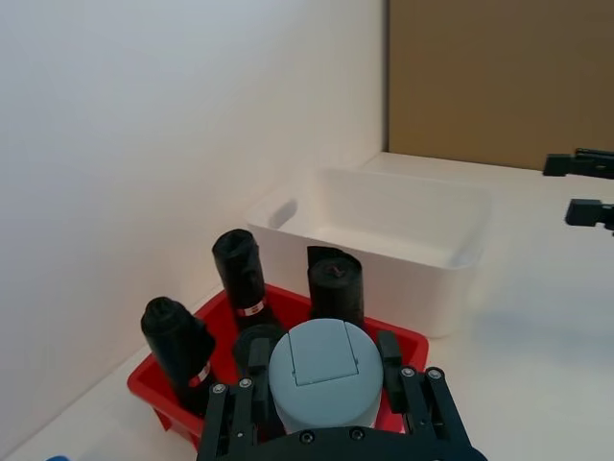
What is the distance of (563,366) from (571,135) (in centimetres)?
53.3

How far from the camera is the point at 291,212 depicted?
607 millimetres

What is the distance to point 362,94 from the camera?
2.704ft

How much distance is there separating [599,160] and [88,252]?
1.613ft

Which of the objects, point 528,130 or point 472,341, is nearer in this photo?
point 472,341

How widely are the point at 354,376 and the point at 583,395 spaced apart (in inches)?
13.18

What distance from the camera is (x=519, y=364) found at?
40.2cm

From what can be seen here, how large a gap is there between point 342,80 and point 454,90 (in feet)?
0.839

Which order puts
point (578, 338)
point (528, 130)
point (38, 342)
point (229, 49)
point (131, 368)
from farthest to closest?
point (528, 130)
point (229, 49)
point (131, 368)
point (578, 338)
point (38, 342)

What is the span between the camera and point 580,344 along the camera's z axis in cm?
41.6

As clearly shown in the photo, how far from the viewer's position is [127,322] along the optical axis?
1.503ft

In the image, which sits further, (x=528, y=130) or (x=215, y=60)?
(x=528, y=130)

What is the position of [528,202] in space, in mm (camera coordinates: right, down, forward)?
(403, -44, 692)

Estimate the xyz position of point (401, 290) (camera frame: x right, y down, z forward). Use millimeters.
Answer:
(102, 71, 416)

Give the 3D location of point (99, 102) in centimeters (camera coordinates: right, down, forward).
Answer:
(-21.1, -12.4, 37.7)

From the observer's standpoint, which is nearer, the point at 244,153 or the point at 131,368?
the point at 131,368

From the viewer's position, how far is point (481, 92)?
788 millimetres

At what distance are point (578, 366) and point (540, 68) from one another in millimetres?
574

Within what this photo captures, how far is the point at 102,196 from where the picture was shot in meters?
0.398

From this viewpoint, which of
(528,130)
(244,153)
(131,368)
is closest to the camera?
(131,368)

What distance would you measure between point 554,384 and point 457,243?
0.227m

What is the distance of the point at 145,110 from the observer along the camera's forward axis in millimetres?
420

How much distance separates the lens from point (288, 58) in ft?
1.972
